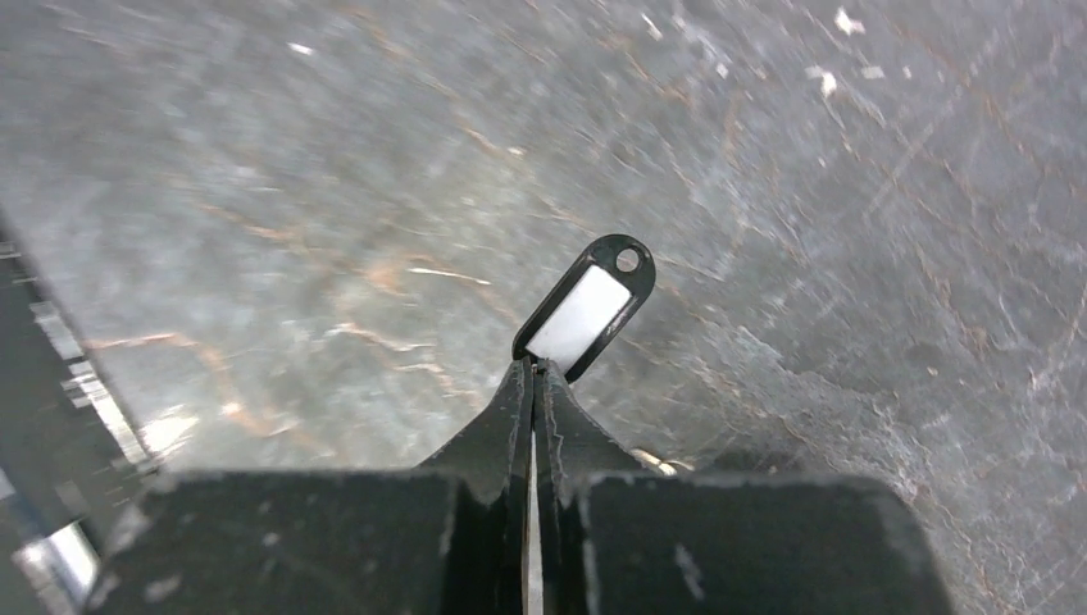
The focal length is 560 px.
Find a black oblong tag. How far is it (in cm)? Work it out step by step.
Location: (545, 338)
Endpoints: (557, 284), (617, 332)
Span in pixels = √((617 − 557)² + (332 − 284)²) = 77 px
Real span ≈ 2.1 cm
Depth = focal length × real span ÷ span in pixels = 560 × 2.1 ÷ 77 = 15.3 cm
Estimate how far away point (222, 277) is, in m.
0.243
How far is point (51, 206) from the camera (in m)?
0.250
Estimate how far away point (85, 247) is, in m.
0.249
